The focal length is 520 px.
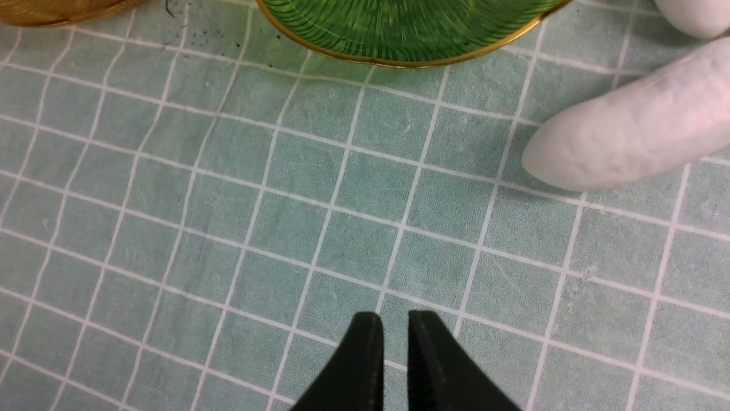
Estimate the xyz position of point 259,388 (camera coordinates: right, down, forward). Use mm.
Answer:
(-66, 115, 331)

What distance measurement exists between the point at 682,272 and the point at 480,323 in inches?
4.45

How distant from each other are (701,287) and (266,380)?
0.257 metres

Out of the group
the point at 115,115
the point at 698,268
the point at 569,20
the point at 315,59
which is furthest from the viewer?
the point at 115,115

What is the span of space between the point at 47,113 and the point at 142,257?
14.1cm

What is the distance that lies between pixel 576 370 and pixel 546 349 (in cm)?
1.9

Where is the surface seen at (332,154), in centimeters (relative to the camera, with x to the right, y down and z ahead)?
(-2.1, -3.3, 34.3)

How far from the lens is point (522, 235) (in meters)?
0.308

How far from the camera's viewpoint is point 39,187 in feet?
1.293

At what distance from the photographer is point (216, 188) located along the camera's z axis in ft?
1.178

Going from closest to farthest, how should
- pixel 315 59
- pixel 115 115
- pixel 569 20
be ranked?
1. pixel 569 20
2. pixel 315 59
3. pixel 115 115

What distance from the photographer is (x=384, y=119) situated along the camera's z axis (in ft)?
1.111

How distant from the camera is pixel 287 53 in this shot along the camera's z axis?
362mm

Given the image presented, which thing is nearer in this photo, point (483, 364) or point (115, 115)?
point (483, 364)

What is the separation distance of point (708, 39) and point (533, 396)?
22.7 centimetres

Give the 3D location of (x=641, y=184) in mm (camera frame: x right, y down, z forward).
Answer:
(157, -12, 297)

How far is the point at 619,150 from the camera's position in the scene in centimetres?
25.5

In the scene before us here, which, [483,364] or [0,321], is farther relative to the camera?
[0,321]

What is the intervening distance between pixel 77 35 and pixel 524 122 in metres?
0.336

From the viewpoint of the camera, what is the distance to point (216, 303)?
34.7 cm

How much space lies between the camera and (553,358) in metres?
0.293

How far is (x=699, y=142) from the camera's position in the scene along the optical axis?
25.3cm

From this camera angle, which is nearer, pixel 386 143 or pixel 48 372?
pixel 386 143
